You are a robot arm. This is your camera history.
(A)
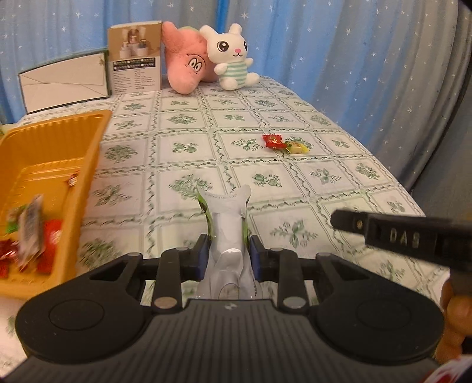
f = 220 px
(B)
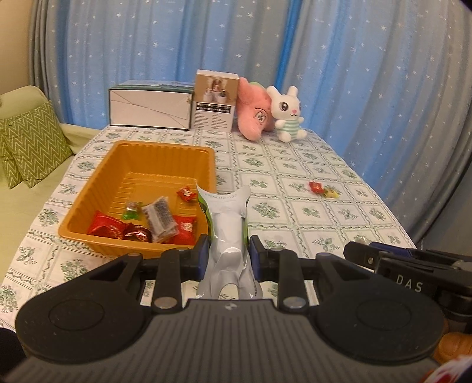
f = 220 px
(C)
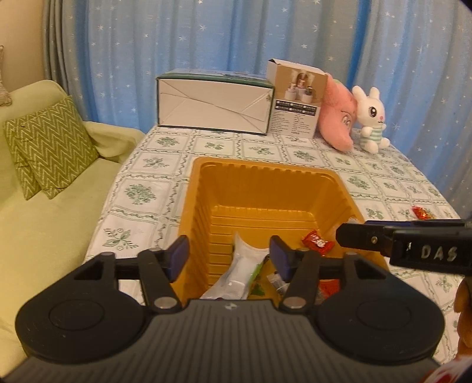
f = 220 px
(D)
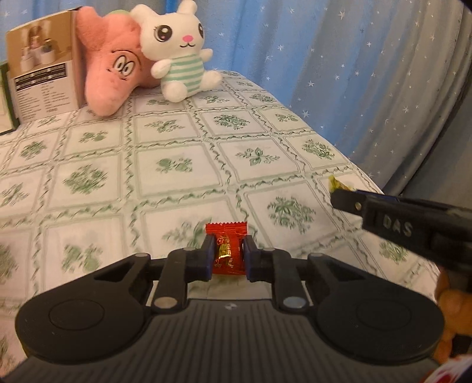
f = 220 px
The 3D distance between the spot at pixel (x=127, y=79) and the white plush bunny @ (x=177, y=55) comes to 9.0 cm.
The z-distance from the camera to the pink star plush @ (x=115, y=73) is 27.8 cm.
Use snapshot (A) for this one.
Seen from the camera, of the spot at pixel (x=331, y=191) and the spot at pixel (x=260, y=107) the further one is the spot at pixel (x=260, y=107).
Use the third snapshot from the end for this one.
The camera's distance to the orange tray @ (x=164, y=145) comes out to 44.0 cm.
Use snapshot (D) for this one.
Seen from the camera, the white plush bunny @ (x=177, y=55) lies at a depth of 29.7 cm.
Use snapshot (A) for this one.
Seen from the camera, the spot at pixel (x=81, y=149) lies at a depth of 27.9 cm.
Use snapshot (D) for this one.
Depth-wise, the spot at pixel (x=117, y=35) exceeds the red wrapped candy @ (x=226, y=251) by 12.2 cm.
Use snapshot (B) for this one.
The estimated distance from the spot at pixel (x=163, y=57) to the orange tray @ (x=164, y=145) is 67.3 cm.
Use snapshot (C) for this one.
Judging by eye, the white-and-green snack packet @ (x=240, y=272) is 19.6 cm from the camera.
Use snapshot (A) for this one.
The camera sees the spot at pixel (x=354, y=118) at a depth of 89.3 cm.
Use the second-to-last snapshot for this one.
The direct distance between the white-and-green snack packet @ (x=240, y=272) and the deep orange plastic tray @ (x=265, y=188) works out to 14.8 cm.
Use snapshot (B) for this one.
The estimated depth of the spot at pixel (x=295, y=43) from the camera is 70.9 cm.
